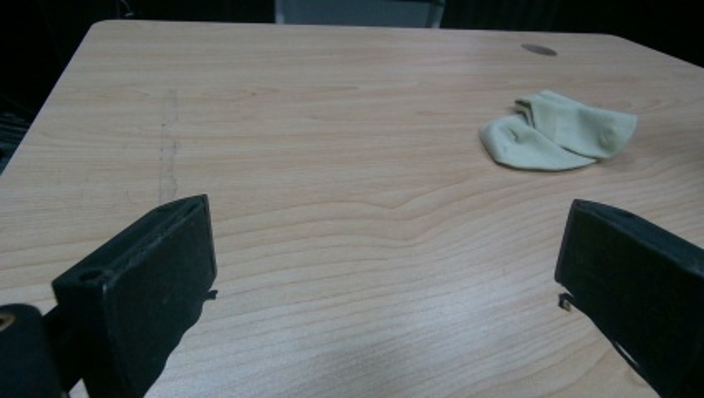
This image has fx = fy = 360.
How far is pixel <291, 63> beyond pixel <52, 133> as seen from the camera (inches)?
5.4 inches
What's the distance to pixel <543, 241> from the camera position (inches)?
7.8 inches
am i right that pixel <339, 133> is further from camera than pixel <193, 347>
yes
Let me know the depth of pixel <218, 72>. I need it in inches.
13.0 inches
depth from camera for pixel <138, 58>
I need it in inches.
13.1 inches
